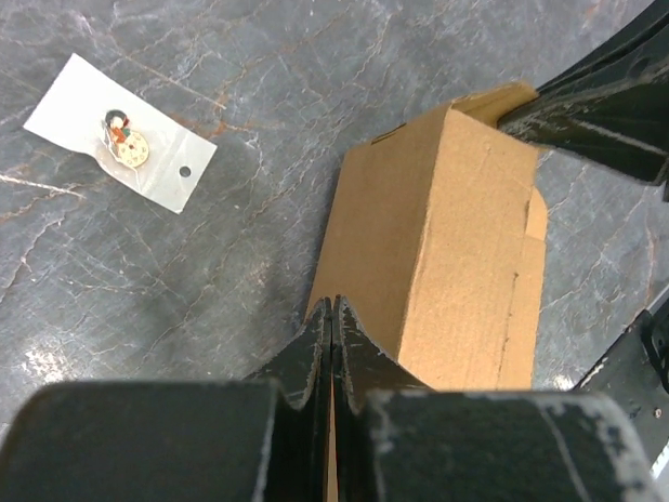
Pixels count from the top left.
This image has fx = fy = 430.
Input: Can you tell me which is farther away, the spot at 588,331 or the spot at 76,128?
Output: spot at 588,331
Input: how about the spot at 329,86, is it farther than 10 centimetres from the camera
Write 1 for yes and 0 for no.
Output: 1
Input: Which of the spot at 433,314 and the spot at 213,352 is at the front, depth-wise?
Output: spot at 433,314
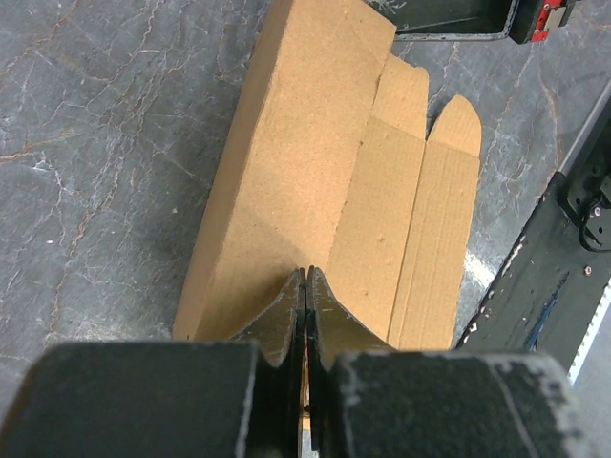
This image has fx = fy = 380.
Input: Can you tell me which is farther away, the spot at 368,210 or the spot at 509,342?
Output: spot at 509,342
Input: how about the spot at 497,94, is it farther than 15 centimetres from the camera
Write 1 for yes and 0 for no.
Output: 1
Input: Which of the spot at 364,257 and the spot at 341,134 is at the front, depth-wise?
Output: spot at 341,134
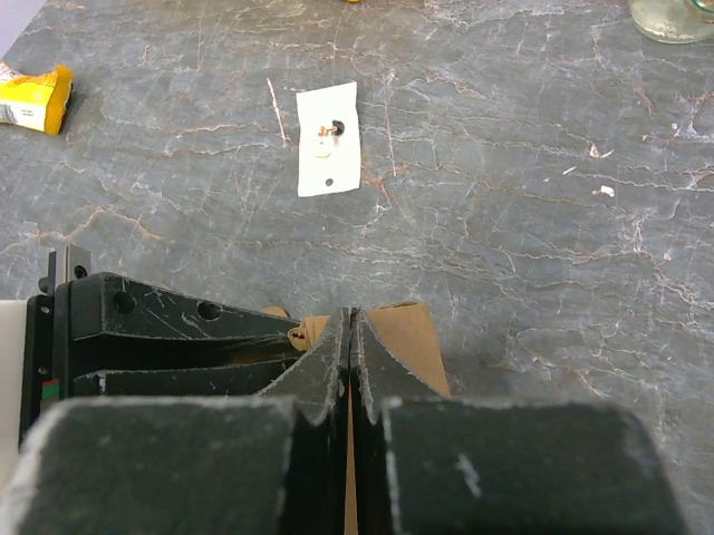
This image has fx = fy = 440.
Input: Can you tell me which is farther away, the spot at 430,60 or the spot at 289,37?
Output: spot at 289,37
Input: how about the spot at 181,437, is it farther than 6 centimetres from the camera
Write 1 for yes and 0 for no.
Output: 0
Input: Which of the spot at 30,165 and the spot at 620,51 is at the front, depth-wise?
Output: spot at 620,51
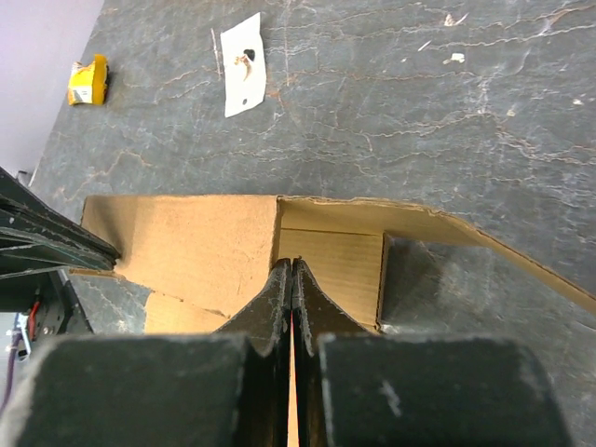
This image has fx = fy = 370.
Input: Can you tell me which is farther away, the spot at 101,243 or the spot at 52,314?
Output: spot at 52,314
Input: how about the spot at 209,178, is it farther than 60 centimetres from the camera
Write 1 for yes and 0 for no.
Output: 0
Input: Which of the spot at 569,288 and the spot at 175,57 is at the front, depth-wise?
Output: spot at 569,288
